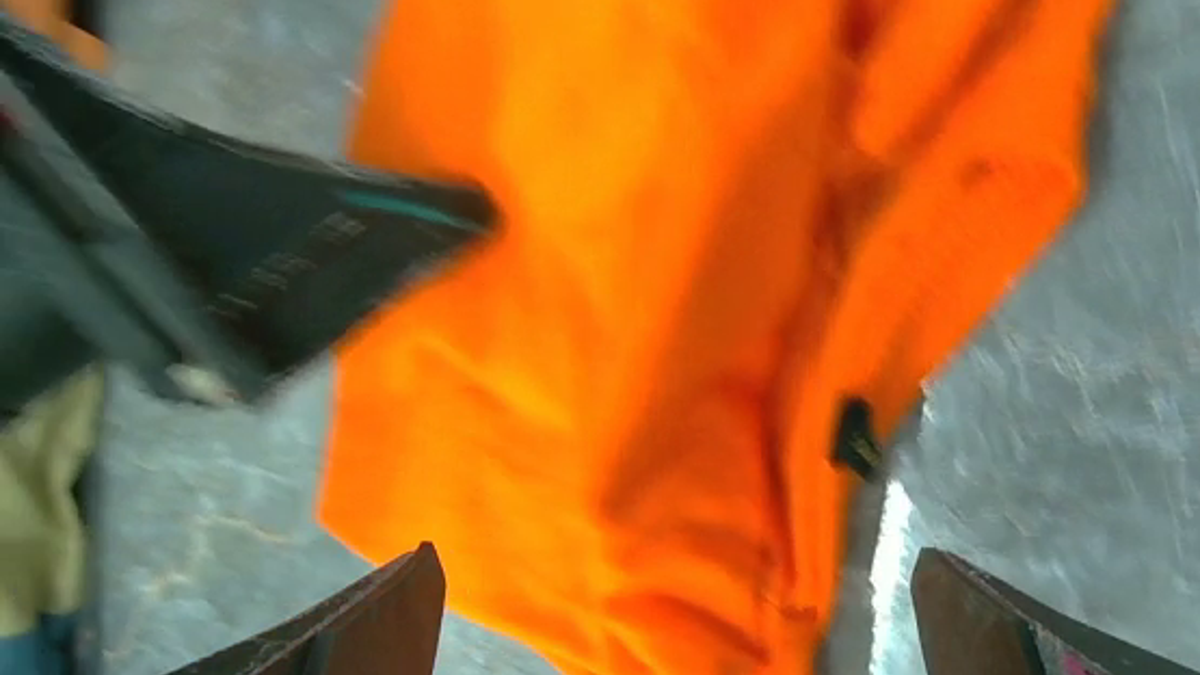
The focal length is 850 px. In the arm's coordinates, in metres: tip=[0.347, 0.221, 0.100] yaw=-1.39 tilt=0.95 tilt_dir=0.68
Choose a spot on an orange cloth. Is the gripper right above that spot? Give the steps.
Orange cloth: pixel (775, 156)
Where the gripper would land: (835, 522)
Offset right in the picture ≈ -0.005 m
Offset up in the picture ≈ 0.083 m
Picture right, in the arm's axes = (cos(yaw), sin(yaw)) = (cos(-1.39), sin(-1.39)) = (0.180, -0.984)
Picture up, in the arm's axes = (-sin(yaw), cos(yaw)) = (0.984, 0.180)
Move = offset right × picture right + offset up × picture up = -0.005 × (0.180, -0.984) + 0.083 × (0.984, 0.180) = (0.081, 0.020) m
Goal = tip + move = (0.347, 0.221) + (0.081, 0.020) = (0.428, 0.241) m
Length of the move = √(0.081² + 0.020²) = 0.083 m
Lined up (within 0.02 m)? 0.083 ≥ 0.02, so no
